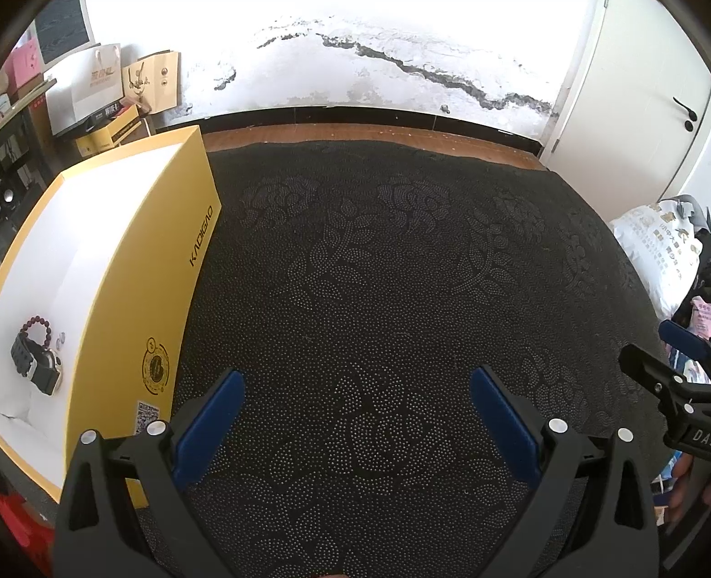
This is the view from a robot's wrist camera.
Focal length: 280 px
**Question:** depth of the dark patterned cloth at x=376, y=290
Measure in centimeters. No need to be exact. Digits only.
**Answer:** 24

**Question:** What distance is the spot at x=563, y=320 from the camera at in centimeters? No need to be exact. Digits only.
**Answer:** 24

**Question:** distance camera the spot at x=550, y=160
Measure in centimeters. No need to be exact. Digits only.
**Answer:** 136

**Question:** The yellow box at x=140, y=286 or the spot at x=219, y=108, farther from camera?
**Answer:** spot at x=219, y=108

**Question:** How far do you reckon the yellow box at x=140, y=286 is from the dark patterned cloth at x=376, y=290 in centimeters? No need to be exact. Digits only.
**Answer:** 19

